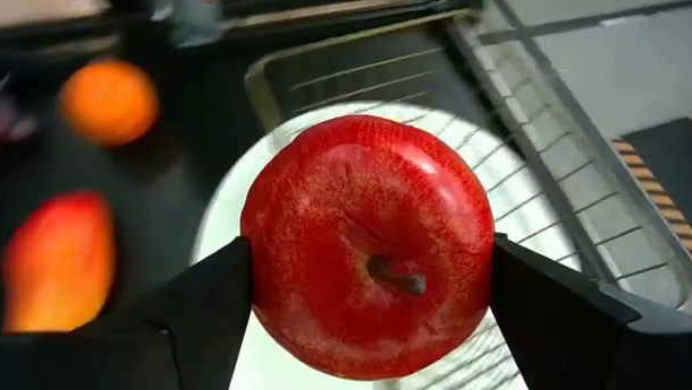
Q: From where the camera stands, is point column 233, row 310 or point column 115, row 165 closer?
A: point column 233, row 310
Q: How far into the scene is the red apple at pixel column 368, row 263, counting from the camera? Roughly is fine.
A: about 10 centimeters
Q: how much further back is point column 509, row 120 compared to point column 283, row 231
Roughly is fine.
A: about 33 centimeters
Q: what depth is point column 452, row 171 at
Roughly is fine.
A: about 10 centimeters
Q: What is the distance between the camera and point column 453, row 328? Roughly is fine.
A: about 10 centimeters
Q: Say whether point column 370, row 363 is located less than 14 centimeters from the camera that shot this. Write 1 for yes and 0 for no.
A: 1
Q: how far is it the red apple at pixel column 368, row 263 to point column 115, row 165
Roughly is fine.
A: about 34 centimeters
